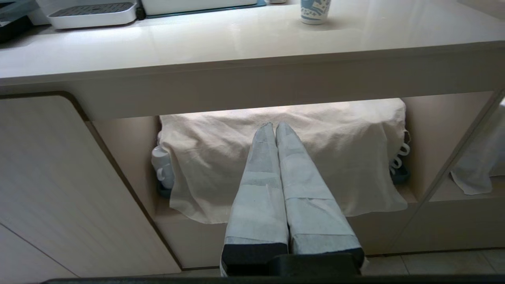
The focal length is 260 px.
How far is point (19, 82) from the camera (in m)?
0.431
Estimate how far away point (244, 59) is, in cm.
42.4
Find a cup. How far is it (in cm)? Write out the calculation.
Pixel: (313, 18)
Edge pixels: (301, 12), (328, 12)
Size in the image = 328 - 301 = 27 px
Real size: about 5.3 cm
Depth = focal length * real size / size in the image = 260 * 5.3 / 27 = 51.0 cm
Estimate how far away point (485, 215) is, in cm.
84.5
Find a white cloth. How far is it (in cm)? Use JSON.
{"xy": [349, 131], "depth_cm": 72.3}
